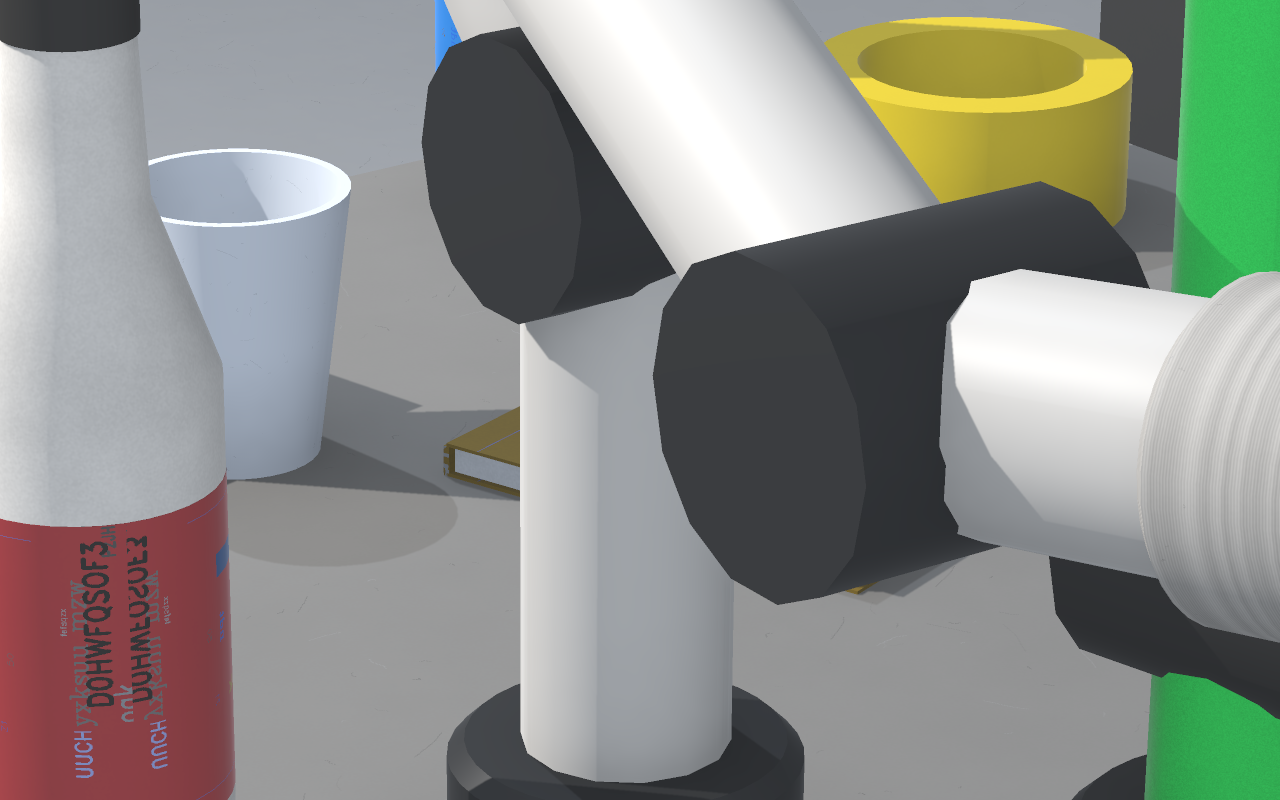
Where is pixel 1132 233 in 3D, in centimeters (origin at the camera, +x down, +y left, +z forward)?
(-5.5, -16.2, 143.1)

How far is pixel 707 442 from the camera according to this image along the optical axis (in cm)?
77.0

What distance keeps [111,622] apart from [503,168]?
127mm

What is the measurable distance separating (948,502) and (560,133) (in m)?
0.19

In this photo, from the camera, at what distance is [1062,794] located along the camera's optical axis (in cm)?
105.4

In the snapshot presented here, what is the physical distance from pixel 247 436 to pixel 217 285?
4.9 cm

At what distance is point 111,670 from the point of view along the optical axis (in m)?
0.93

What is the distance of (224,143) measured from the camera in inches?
161.83

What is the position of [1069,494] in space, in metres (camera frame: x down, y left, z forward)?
(0.016, -0.071, 0.724)

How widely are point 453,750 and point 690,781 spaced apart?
0.189 feet

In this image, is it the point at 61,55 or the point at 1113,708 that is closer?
the point at 61,55

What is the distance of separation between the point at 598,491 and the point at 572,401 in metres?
0.02

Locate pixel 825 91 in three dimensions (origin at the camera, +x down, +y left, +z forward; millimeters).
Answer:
(-57, -34, 807)

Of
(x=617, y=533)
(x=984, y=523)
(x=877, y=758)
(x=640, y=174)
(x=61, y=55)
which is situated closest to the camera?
(x=984, y=523)

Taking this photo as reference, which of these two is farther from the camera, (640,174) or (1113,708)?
(1113,708)

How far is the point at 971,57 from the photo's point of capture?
1.48 meters

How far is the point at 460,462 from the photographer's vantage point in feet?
4.05

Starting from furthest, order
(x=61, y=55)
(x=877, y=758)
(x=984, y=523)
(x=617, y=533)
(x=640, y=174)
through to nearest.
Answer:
(x=877, y=758) > (x=617, y=533) > (x=61, y=55) > (x=640, y=174) > (x=984, y=523)

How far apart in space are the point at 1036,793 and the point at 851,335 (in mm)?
343

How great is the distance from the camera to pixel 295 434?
1.23m

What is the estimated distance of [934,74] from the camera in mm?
1482

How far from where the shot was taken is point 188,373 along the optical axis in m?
0.92

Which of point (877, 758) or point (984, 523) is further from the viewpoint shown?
point (877, 758)
